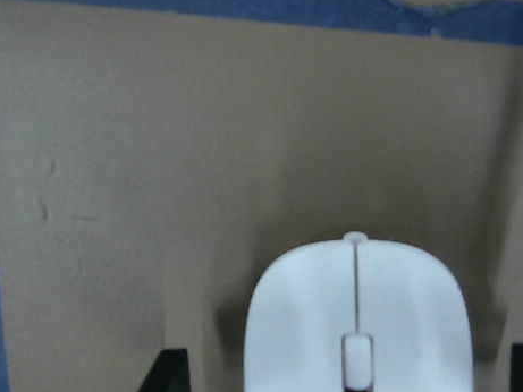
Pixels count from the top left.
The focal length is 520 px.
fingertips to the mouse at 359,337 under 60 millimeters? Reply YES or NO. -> YES
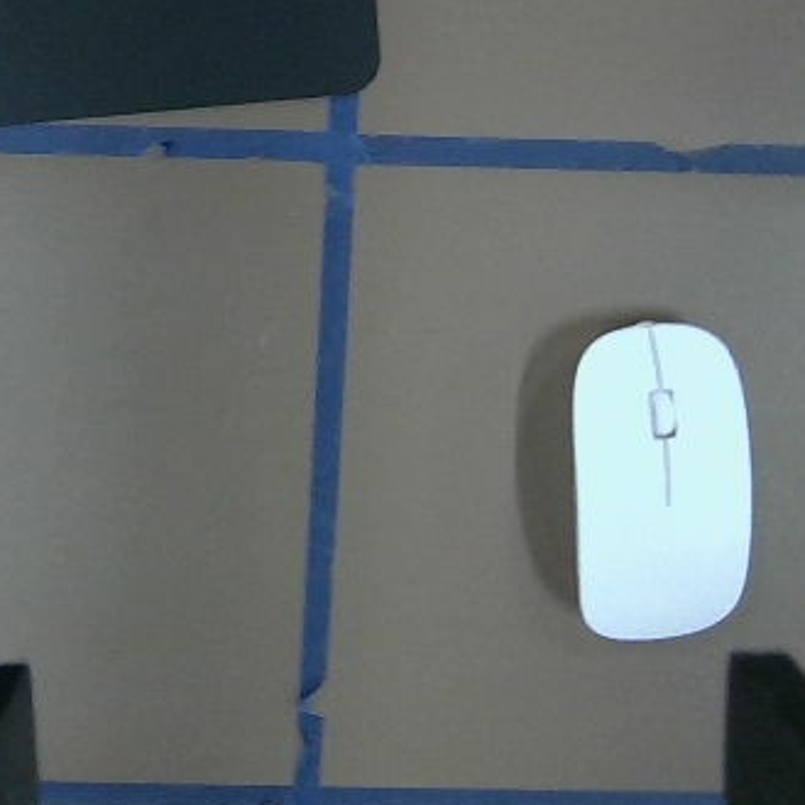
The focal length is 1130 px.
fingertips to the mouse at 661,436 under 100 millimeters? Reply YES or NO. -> NO
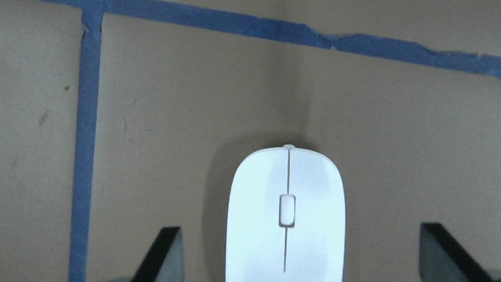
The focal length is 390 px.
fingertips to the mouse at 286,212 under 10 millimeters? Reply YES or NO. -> NO
